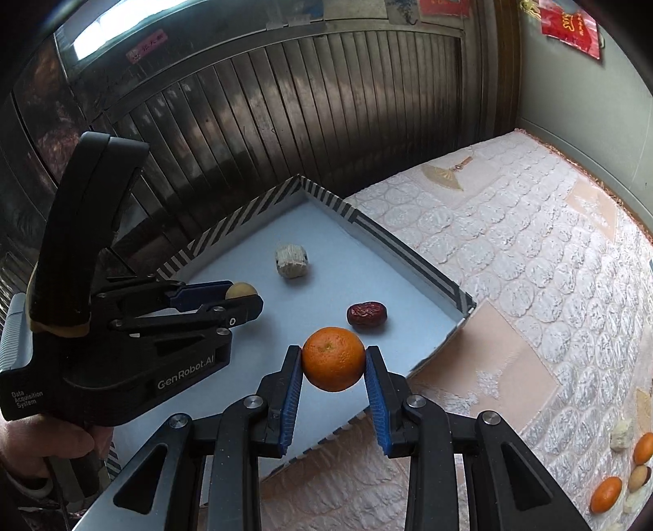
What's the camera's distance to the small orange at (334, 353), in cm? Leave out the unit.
11.3
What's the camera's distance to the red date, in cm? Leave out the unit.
17.4
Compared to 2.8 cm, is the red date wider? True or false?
false
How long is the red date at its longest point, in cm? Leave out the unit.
2.9
